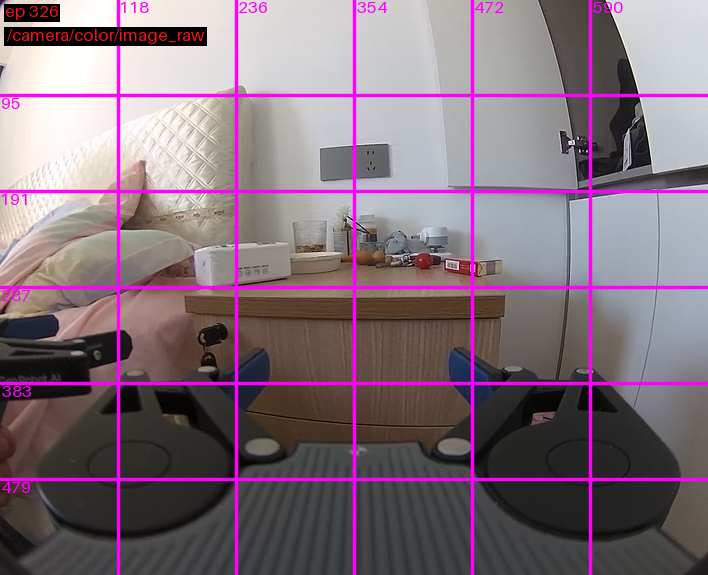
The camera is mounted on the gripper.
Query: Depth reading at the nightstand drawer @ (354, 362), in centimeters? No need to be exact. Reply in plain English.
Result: The camera is 38cm from the nightstand drawer @ (354, 362).
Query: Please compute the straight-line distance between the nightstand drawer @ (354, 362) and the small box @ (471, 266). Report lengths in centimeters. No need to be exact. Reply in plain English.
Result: My estimate is 23cm.
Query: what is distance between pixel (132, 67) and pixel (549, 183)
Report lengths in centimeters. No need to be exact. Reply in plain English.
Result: 144cm
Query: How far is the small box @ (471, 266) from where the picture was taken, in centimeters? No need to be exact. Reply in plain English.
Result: The camera is 47cm from the small box @ (471, 266).
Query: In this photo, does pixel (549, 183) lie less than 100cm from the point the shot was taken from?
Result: yes
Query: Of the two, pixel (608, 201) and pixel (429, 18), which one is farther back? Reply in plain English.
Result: Pixel (429, 18) is further away.
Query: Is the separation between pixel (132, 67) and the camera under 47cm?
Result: no
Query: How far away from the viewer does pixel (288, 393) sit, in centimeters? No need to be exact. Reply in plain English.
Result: 40cm.
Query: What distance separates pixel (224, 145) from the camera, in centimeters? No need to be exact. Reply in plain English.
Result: Its depth is about 71cm.
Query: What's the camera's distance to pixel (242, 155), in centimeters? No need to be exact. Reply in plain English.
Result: About 75cm.
